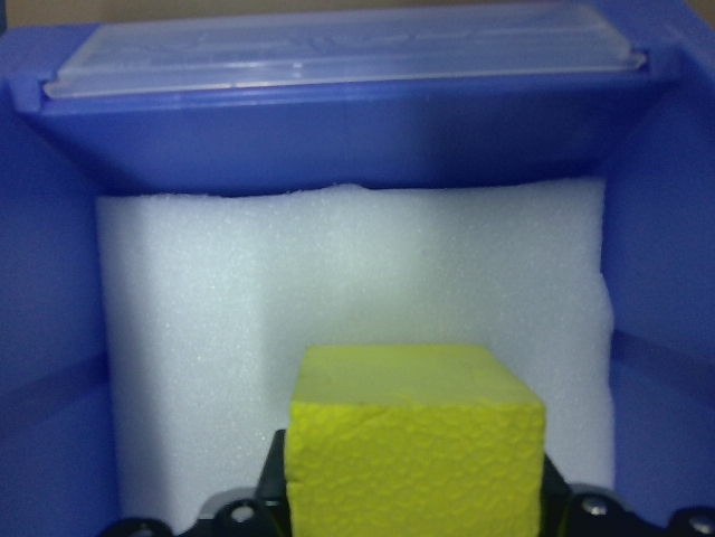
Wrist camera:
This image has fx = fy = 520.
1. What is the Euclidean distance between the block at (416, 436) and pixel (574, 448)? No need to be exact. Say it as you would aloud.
Nine centimetres.
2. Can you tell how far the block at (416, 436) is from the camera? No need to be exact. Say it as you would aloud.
Eleven centimetres.
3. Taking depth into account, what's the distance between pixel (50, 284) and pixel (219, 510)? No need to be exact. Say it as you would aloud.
Nine centimetres.
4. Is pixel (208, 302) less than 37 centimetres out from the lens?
Yep.
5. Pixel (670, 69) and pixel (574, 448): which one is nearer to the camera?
Pixel (670, 69).
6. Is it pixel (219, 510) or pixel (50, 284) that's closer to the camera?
Pixel (219, 510).
